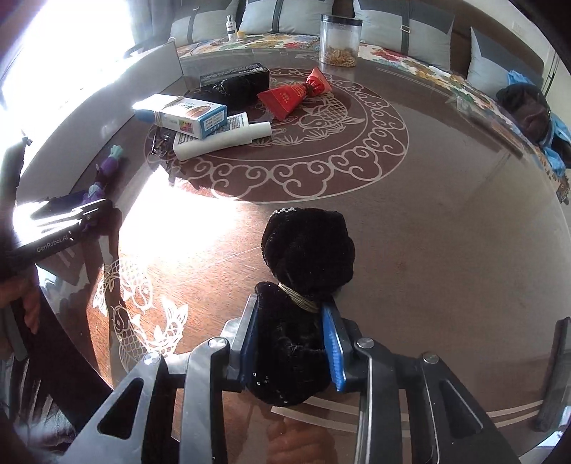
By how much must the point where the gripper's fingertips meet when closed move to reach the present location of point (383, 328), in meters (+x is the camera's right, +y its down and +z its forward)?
(0.063, 0.020, 0.001)

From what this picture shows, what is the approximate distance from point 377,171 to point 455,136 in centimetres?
19.4

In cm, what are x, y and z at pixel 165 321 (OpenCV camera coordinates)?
(-9.0, 5.6, 13.5)

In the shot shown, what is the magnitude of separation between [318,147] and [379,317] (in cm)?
16.6

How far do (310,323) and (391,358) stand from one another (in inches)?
2.06

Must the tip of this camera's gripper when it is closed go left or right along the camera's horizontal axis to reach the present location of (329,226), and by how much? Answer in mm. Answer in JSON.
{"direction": "right", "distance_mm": 20}

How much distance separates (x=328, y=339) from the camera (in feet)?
0.303

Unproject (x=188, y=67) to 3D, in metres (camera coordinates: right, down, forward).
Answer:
(-0.261, -0.464, 0.390)

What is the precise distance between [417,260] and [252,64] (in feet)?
1.182

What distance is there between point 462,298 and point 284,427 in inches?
6.48

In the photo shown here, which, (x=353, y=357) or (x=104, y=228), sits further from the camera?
(x=104, y=228)

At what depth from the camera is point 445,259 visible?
14.9cm

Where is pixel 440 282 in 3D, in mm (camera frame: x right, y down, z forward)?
(119, 30, 141)

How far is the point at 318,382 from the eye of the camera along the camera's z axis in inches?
3.73

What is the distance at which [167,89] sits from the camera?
12.69 inches

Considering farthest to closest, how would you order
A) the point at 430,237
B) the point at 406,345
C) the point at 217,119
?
1. the point at 217,119
2. the point at 430,237
3. the point at 406,345

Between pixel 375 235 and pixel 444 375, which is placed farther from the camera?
pixel 375 235

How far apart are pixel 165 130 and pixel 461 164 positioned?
0.364 metres

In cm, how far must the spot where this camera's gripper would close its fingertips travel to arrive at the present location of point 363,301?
5.1

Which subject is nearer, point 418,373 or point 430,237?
point 418,373

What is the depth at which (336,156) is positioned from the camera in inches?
7.85

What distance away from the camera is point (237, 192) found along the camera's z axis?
0.182 meters

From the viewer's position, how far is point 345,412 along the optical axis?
10.7cm

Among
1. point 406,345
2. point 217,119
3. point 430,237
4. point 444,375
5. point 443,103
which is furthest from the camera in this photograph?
point 443,103

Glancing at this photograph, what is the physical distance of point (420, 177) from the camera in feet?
0.617

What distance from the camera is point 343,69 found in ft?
1.060

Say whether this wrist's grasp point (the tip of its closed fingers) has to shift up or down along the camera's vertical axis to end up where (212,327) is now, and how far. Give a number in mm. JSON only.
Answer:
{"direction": "down", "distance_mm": 19}
